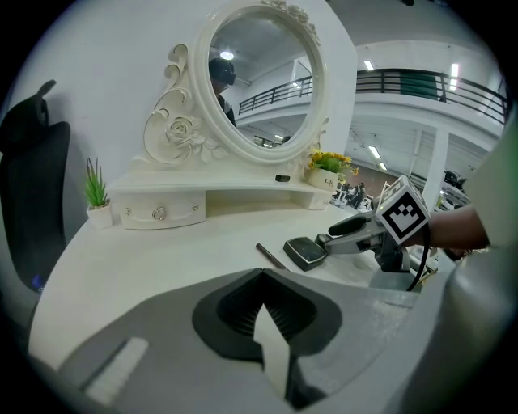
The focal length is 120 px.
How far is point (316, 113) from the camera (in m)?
0.423
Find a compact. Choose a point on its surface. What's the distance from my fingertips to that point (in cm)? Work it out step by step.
Where the fingertips would meet: pixel (268, 264), depth ≈ 11.0 cm
Compact: pixel (304, 252), depth ≈ 19.8 cm
Ahead = object depth - fingertip depth = 19.8 - 11.0 = 8.8 cm
Right of the fingertips ≈ 6.9 cm
Down from the fingertips ≈ 2.4 cm
Total distance = √(ahead² + right² + down²) = √(8.8² + 6.9² + 2.4²) = 11.4 cm
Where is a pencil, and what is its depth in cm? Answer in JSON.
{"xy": [271, 255], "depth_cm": 19.5}
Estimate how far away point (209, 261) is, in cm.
16.6
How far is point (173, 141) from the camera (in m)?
0.225
